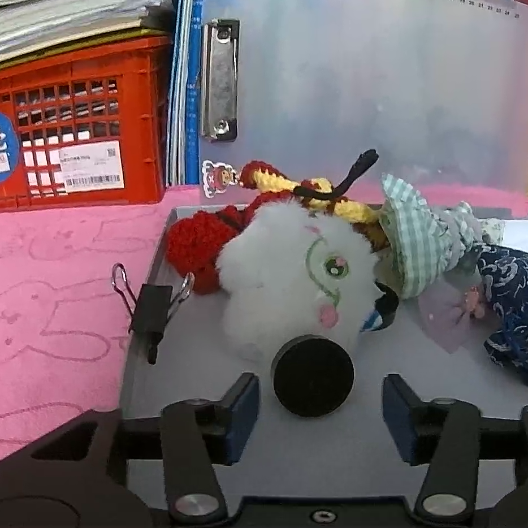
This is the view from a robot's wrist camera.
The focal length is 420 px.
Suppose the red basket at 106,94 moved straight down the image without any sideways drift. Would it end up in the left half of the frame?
Yes
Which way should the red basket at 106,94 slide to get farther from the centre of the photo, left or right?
Left
